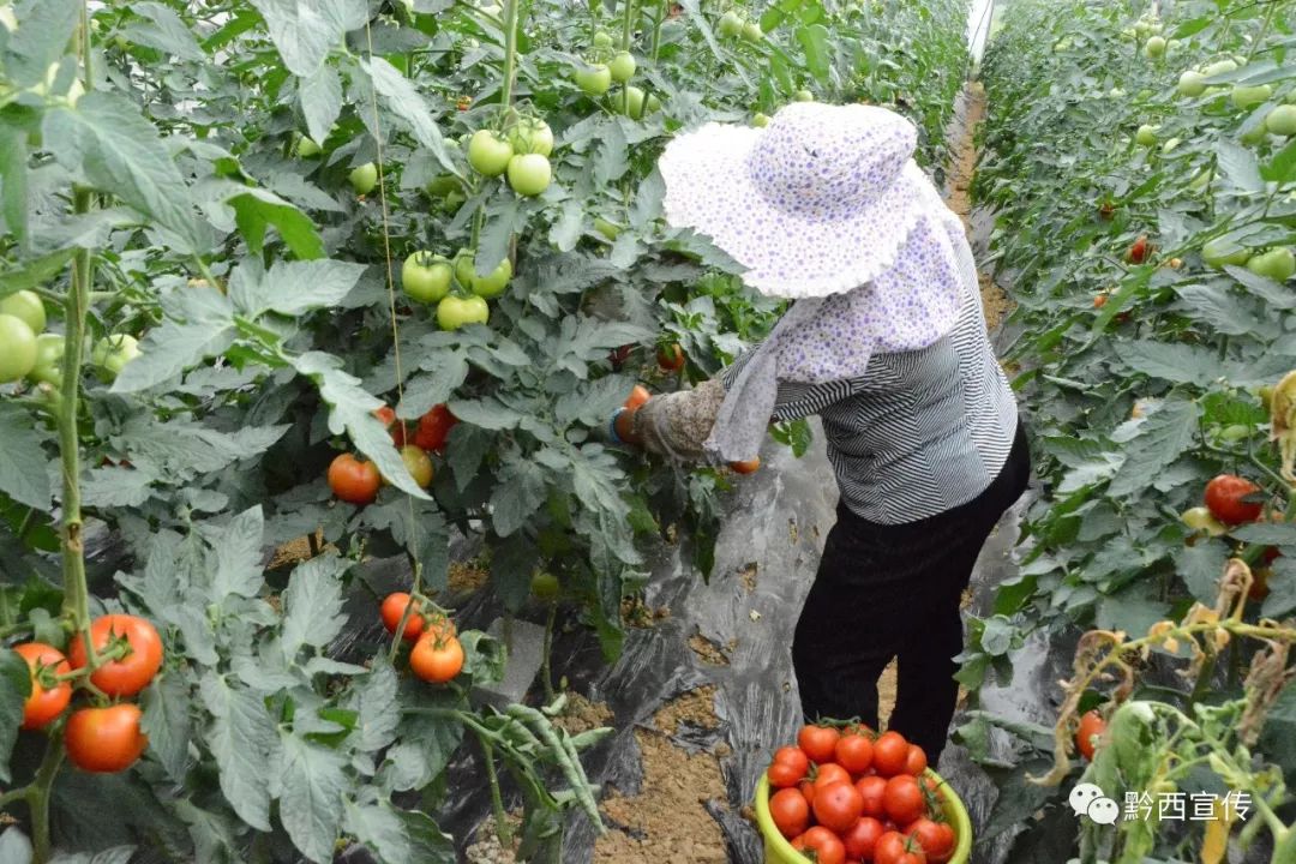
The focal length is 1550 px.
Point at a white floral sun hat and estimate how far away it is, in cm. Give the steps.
Position in the image: (820, 245)
Endpoints: (798, 102), (840, 377)
Size in the image = √((840 − 798)² + (377 − 102)²) = 278 px
Real size ≈ 40.8 cm
Distance = focal length × real size ÷ size in the image = 1550 × 40.8 ÷ 278 = 227.5 cm
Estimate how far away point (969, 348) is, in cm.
245.7
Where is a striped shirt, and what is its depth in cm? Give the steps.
Position in the image: (916, 420)
Endpoints: (835, 469), (1001, 369)
Size in the image = √((1001 − 835)² + (469 − 369)²) = 194 px
Real size ≈ 31.0 cm
Distance = focal length × real size ÷ size in the image = 1550 × 31.0 ÷ 194 = 247.7 cm
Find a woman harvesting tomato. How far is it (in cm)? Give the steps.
Position in the image: (858, 382)
Endpoints: (796, 108), (936, 761)
Size in the image = √((936 − 796)² + (761 − 108)²) = 668 px
Real size ≈ 102.7 cm
Distance = focal length × real size ÷ size in the image = 1550 × 102.7 ÷ 668 = 238.3 cm
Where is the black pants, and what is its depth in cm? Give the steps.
Position in the image: (895, 610)
Endpoints: (837, 717), (1020, 426)
Size in the image = √((1020 − 837)² + (717 − 426)²) = 344 px
Real size ≈ 58.5 cm
Distance = focal length × real size ÷ size in the image = 1550 × 58.5 ÷ 344 = 263.6 cm
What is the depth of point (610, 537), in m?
2.281
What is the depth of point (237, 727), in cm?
167.7
